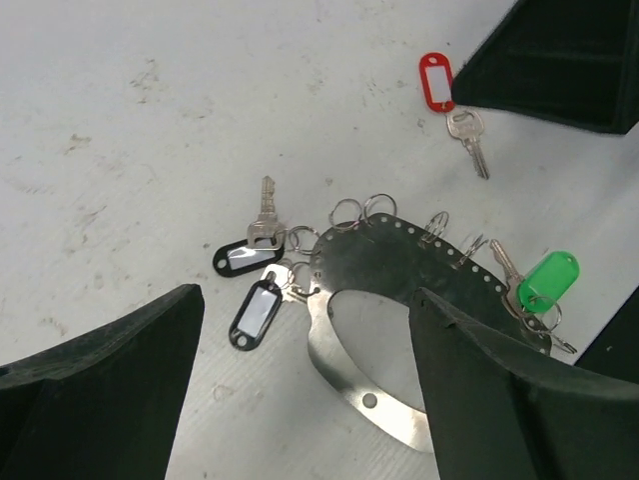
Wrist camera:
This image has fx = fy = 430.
Which side edge of the image is the green-tagged key @ (555, 274) not close to, right or left?
=> Left
Suppose you stand behind the camera facing the same way. Which shoulder, right or left, is the red tag @ (434, 65) closer to?
=> Right
Of the two ends of the x-interval covering the green-tagged key @ (555, 274) and the red tag @ (434, 65), which, left or right, is set by the green-tagged key @ (555, 274)?
=> Right
